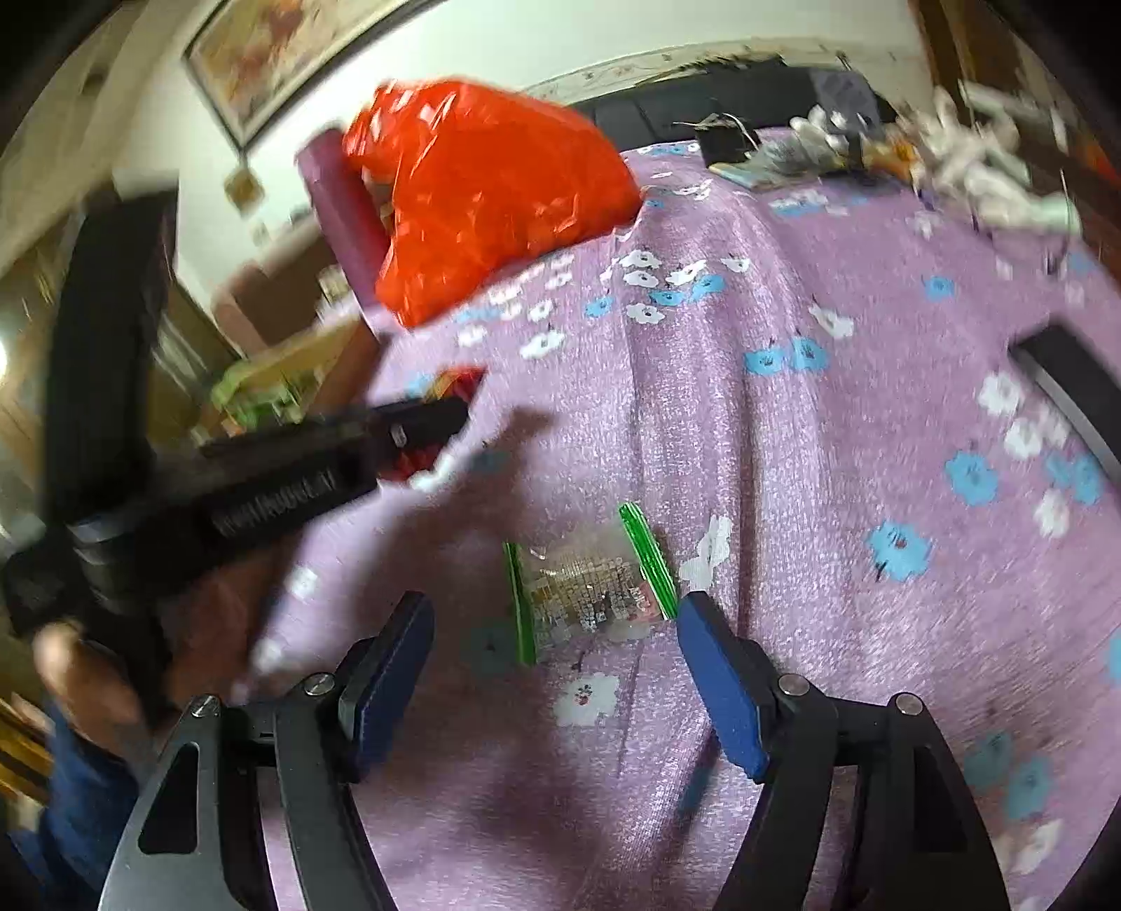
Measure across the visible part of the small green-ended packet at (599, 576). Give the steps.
True size ≈ 5.3 cm
Edges: (514, 604), (662, 556)
Size in pixels = √((662 − 514)² + (604 − 556)²) = 156 px
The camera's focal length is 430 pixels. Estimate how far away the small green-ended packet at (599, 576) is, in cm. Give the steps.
Depth = focal length × true size ÷ size in pixels = 430 × 5.3 ÷ 156 = 14.6 cm
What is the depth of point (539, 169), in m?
0.28
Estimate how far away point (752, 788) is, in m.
0.08
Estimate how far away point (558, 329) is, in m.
0.25
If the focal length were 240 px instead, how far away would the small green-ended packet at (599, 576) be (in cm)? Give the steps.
Depth = focal length × true size ÷ size in pixels = 240 × 5.3 ÷ 156 = 8.2 cm
